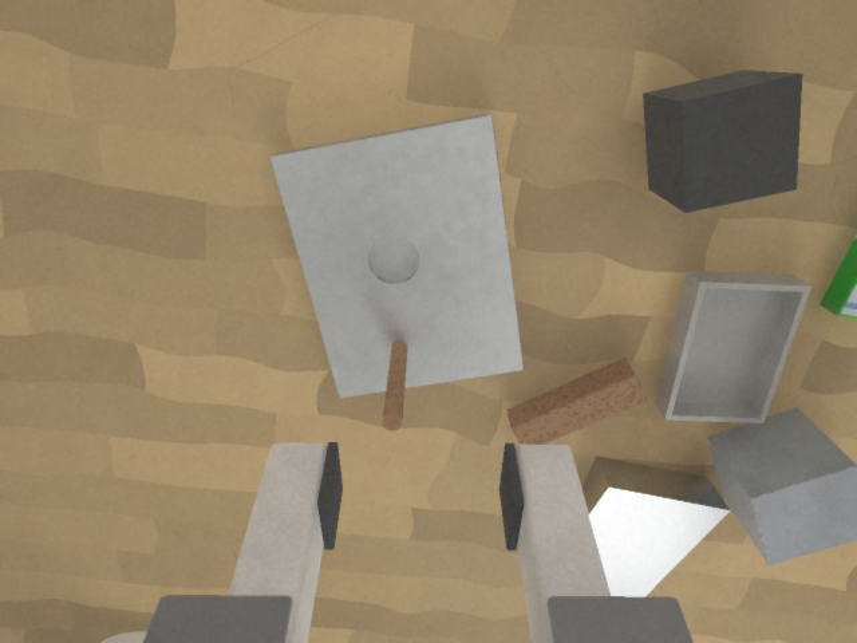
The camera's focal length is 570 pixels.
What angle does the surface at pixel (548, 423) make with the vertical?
90°
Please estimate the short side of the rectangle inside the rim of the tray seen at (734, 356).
4.4 cm
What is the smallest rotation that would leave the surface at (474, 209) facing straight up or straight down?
0°
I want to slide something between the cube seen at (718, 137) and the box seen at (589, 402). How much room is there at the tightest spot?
8.2 cm
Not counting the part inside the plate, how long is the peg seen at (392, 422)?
6.0 cm
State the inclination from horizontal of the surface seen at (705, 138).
0°
